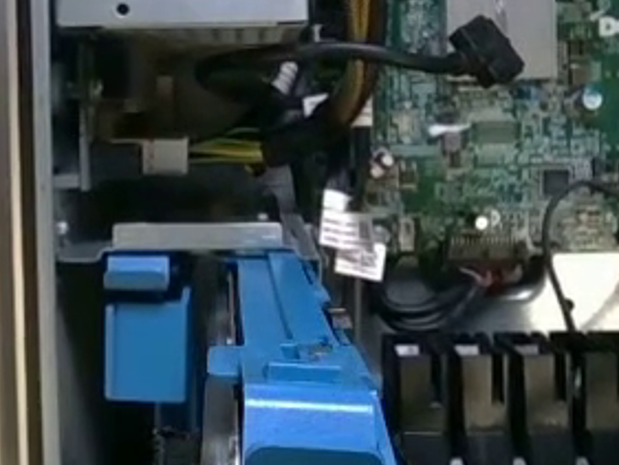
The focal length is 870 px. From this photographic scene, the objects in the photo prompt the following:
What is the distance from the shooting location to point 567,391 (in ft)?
1.003

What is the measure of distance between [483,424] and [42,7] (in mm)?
198

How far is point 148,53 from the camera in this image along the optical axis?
10.79 inches

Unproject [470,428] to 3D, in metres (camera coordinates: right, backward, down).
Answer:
(0.052, -0.304, 0.064)

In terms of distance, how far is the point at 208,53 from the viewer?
0.947 feet

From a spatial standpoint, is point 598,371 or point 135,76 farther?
point 598,371

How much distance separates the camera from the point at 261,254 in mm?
228

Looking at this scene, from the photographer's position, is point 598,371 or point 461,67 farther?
point 598,371

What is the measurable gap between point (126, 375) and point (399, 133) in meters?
0.178

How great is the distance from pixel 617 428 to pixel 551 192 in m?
0.104

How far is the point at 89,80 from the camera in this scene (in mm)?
235

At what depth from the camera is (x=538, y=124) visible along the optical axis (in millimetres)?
368

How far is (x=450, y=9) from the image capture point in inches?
13.85

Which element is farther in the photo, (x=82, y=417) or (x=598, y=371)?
(x=598, y=371)

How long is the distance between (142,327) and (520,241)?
0.640 ft

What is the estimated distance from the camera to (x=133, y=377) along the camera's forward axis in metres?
0.231

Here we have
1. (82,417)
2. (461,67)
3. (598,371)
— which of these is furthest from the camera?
(598,371)

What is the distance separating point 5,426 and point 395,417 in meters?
0.192

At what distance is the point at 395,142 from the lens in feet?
1.198

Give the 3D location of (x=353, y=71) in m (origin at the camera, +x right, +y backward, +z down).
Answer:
(0.014, -0.285, -0.053)

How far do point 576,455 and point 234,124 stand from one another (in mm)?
171

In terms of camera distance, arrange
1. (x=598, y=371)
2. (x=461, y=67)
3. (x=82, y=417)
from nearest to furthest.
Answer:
(x=82, y=417), (x=461, y=67), (x=598, y=371)

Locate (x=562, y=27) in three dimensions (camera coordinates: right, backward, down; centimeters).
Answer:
(10.3, -36.3, -8.5)
